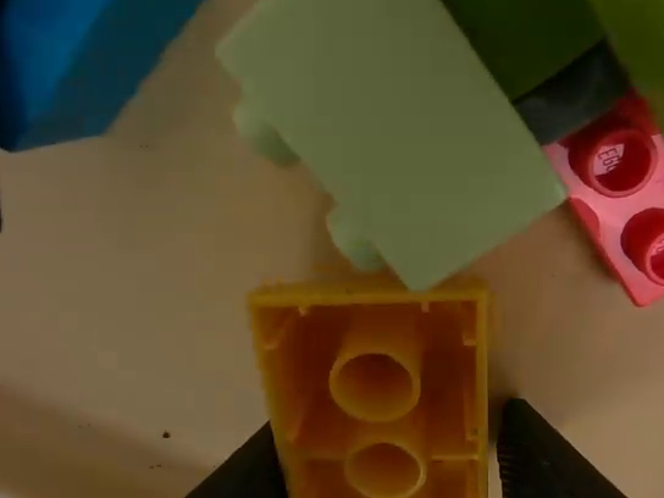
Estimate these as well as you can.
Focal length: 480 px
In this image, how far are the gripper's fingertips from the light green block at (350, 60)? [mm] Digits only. 72
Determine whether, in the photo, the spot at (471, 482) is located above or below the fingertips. below
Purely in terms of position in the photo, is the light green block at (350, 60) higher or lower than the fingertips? higher
